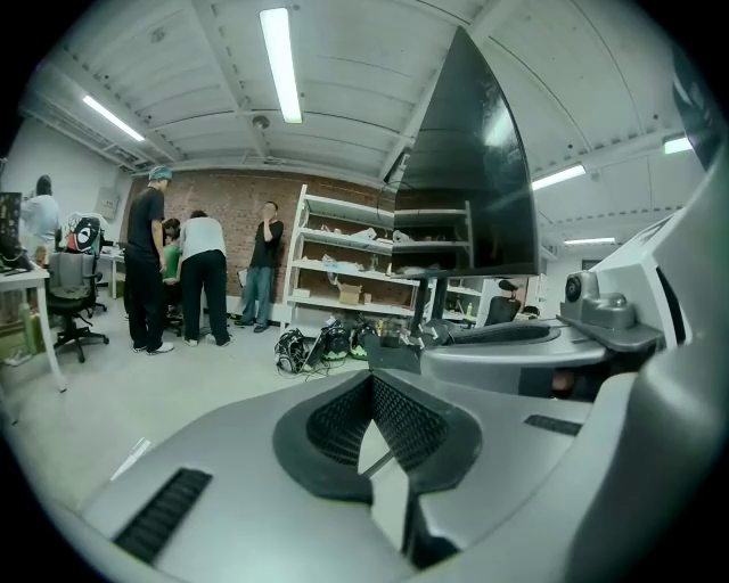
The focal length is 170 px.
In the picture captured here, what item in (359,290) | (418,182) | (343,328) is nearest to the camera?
(418,182)

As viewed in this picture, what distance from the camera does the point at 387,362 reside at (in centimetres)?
73.7

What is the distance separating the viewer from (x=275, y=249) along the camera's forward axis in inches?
90.33

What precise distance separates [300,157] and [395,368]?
3443 mm

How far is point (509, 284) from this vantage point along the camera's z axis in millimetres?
1723

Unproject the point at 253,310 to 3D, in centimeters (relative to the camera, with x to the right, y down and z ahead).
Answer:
(-170.0, 34.6, 232.6)

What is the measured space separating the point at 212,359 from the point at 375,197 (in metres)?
3.18

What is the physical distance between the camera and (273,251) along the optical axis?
2.28 metres

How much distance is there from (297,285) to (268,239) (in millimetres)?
837

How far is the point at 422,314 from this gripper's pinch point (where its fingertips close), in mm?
893

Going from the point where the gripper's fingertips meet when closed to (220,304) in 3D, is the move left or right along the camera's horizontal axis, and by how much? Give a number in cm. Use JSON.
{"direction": "left", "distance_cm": 159.7}

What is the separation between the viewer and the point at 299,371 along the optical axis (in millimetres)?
1461

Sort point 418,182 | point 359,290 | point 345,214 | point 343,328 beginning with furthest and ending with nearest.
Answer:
point 345,214
point 359,290
point 343,328
point 418,182

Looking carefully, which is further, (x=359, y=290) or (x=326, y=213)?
(x=326, y=213)

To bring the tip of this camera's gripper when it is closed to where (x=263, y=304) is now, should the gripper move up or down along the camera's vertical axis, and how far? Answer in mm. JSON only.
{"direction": "down", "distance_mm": 192}

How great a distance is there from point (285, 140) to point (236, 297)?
2632 millimetres

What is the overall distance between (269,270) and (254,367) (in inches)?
53.98

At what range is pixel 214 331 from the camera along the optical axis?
151.5cm

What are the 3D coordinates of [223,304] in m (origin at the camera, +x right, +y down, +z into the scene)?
(-1.584, 0.192, 1.601)

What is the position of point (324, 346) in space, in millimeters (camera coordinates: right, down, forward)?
(-406, 574, 1591)

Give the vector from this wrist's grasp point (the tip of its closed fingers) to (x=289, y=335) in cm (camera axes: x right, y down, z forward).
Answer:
(-72.5, 39.8, 140.4)

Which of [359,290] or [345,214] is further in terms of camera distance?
[345,214]

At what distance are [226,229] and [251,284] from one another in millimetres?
1125

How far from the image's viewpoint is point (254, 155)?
87.22 inches

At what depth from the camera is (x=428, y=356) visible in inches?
3.73

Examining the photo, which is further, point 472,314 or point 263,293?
point 472,314

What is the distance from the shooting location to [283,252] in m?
2.57
